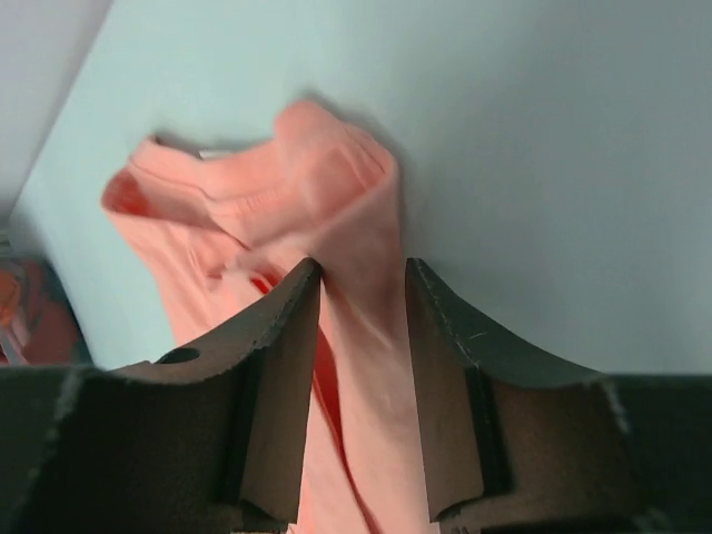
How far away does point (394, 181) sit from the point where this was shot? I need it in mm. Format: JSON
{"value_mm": 137}
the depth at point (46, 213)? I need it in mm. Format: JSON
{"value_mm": 447}
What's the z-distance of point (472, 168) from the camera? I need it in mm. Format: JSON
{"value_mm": 122}
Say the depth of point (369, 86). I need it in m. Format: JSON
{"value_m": 0.14}
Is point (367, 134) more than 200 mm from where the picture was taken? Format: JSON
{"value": false}
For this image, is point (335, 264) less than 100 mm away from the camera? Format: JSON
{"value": false}
